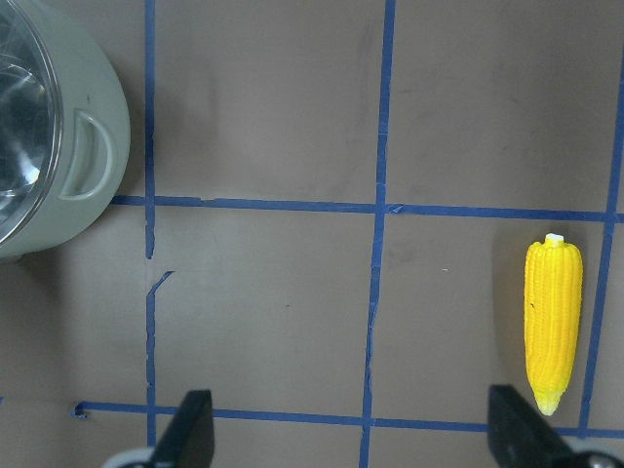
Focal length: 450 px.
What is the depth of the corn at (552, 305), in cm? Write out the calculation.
Real size ≈ 18.7 cm
Opposite edges: (549, 414), (554, 234)
Size in the image = sqrt((554 - 549)^2 + (414 - 234)^2) = 180 px
Distance = focal length * real size / size in the image = 450 * 18.7 / 180 = 46.8 cm
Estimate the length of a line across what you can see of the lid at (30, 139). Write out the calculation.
Real size ≈ 14.3 cm
Opposite edges: (30, 23), (30, 218)
Size in the image = 218 - 23 = 195 px
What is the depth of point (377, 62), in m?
0.451
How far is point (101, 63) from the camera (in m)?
0.404
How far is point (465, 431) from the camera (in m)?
0.501
